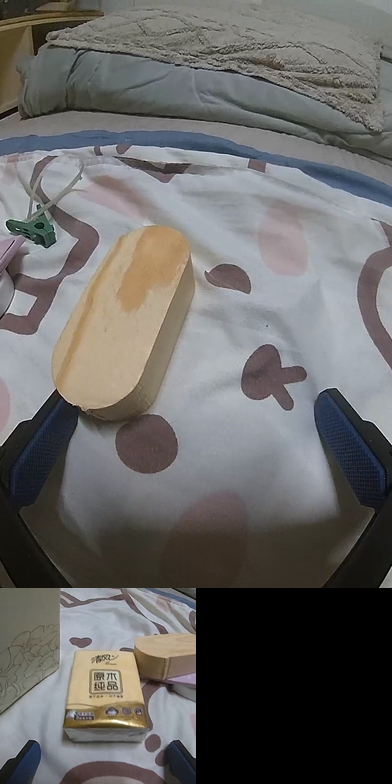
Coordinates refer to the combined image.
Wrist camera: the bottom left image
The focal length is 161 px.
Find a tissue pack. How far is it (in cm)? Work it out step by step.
Location: (104, 698)
Edge pixels: (67, 695), (143, 696)
Span in the image = sqrt((143 - 67)^2 + (696 - 695)^2) = 76 px
Physical span ≈ 5.1 cm
Depth = focal length * physical span / span in the image = 161 * 5.1 / 76 = 10.8 cm
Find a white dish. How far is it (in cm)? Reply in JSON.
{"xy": [193, 695], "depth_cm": 13.4}
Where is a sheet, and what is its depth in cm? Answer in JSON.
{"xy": [42, 725], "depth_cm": 11.5}
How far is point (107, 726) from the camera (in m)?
0.093
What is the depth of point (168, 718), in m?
0.122
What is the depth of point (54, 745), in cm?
10.6
